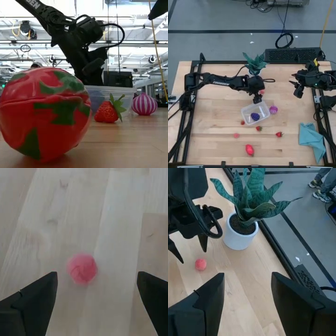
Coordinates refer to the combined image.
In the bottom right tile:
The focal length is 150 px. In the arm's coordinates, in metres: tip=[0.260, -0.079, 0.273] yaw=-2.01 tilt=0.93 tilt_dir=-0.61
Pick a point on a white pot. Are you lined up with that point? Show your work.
White pot: at (239, 235)
Where the gripper would land if it went straight down: (210, 324)
Offset right in the image ~ 0.054 m
Offset up in the image ~ 0.211 m
Image right, in the arm's axes = (cos(yaw), sin(yaw)) = (cos(-2.01), sin(-2.01)) = (-0.425, -0.905)
Image up, in the arm's axes = (-sin(yaw), cos(yaw)) = (0.905, -0.425)
Move = offset right * image right + offset up * image up = 0.054 * (-0.425, -0.905) + 0.211 * (0.905, -0.425) = (0.168, -0.139) m
Goal = tip + move = (0.260, -0.079) + (0.168, -0.139) = (0.428, -0.218) m
Length of the move = sqrt(0.168**2 + (-0.139)**2) = 0.218 m
Lined up (within 0.02 m)? 0.218 >= 0.02, so no
